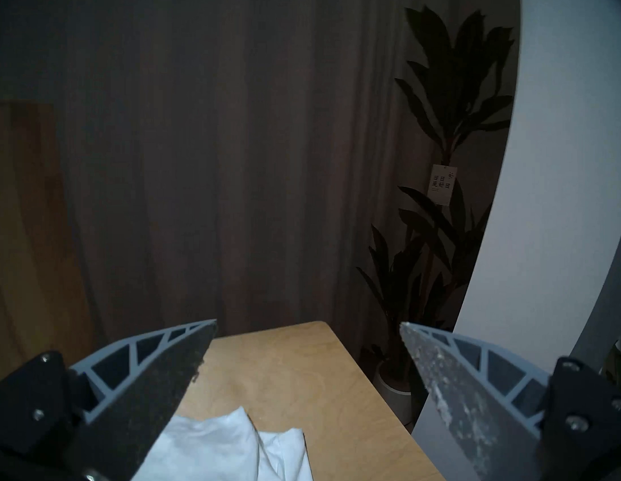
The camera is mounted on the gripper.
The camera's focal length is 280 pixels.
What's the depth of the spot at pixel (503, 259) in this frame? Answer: The depth is 41 cm.
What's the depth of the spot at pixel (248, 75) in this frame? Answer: The depth is 84 cm.
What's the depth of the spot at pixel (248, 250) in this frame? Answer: The depth is 100 cm.
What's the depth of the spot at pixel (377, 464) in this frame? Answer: The depth is 30 cm.
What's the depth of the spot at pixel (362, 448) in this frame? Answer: The depth is 32 cm.
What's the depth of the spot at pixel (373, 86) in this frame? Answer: The depth is 103 cm.
